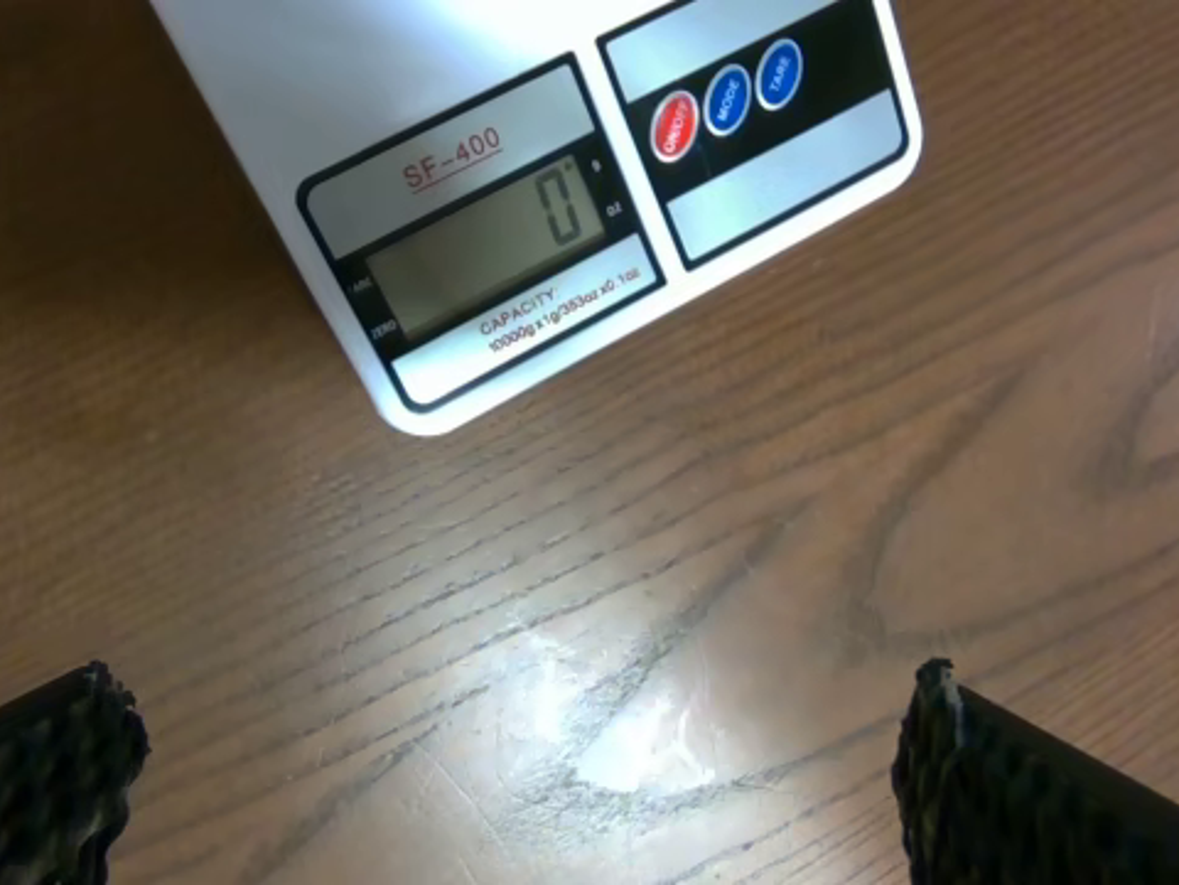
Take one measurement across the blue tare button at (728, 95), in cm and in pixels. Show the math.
Real span ≈ 1.4 cm
Opposite edges: (728, 67), (728, 133)
Span in pixels = 133 - 67 = 66 px
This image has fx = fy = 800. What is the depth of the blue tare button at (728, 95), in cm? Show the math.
Depth = focal length · real span / span in pixels = 800 · 1.4 / 66 = 17.0 cm
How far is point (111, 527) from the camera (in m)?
0.184
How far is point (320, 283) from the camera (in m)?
0.169
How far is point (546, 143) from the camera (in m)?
0.174
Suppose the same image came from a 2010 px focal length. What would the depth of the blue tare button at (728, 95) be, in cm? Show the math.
Depth = focal length · real span / span in pixels = 2010 · 1.4 / 66 = 42.6 cm
